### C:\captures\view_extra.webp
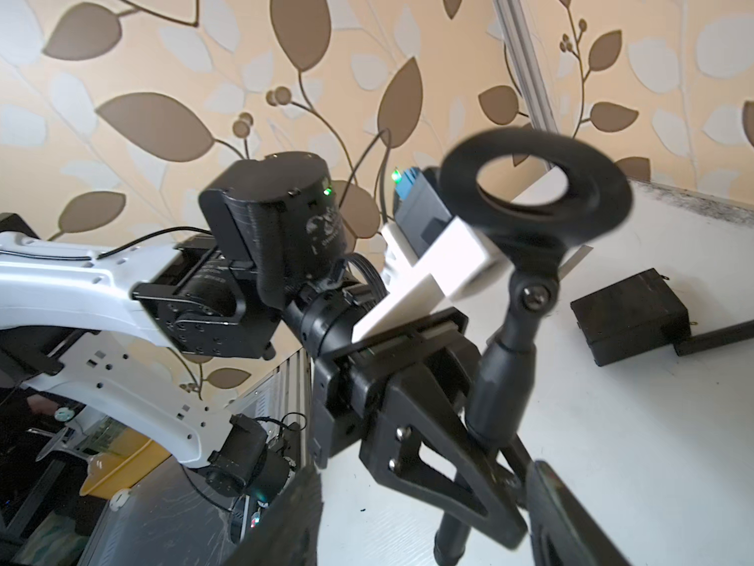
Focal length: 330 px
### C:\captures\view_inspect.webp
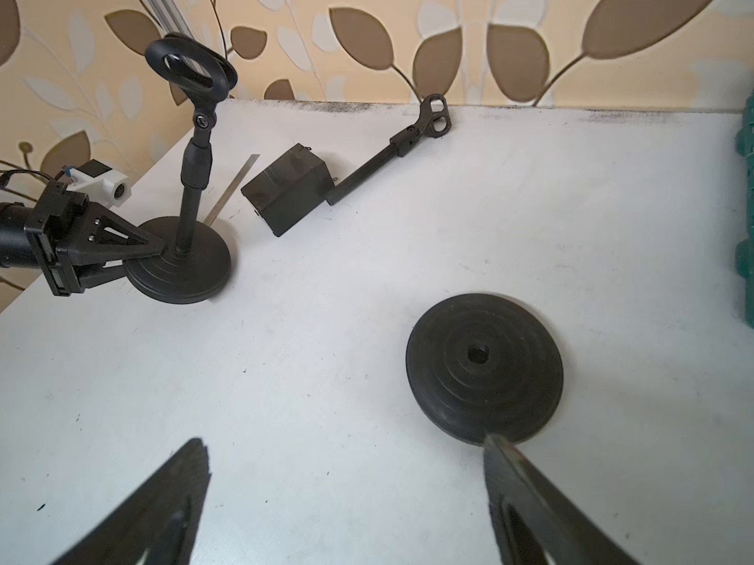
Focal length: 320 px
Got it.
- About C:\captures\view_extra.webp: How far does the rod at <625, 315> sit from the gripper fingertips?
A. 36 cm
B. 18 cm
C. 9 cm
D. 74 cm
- A
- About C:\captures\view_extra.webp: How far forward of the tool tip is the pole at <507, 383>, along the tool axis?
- 4 cm
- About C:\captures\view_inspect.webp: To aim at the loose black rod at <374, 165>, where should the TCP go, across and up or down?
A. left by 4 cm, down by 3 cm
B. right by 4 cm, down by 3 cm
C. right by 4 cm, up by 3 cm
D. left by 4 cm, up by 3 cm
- C
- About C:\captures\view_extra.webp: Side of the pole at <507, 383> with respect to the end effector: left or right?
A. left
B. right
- B
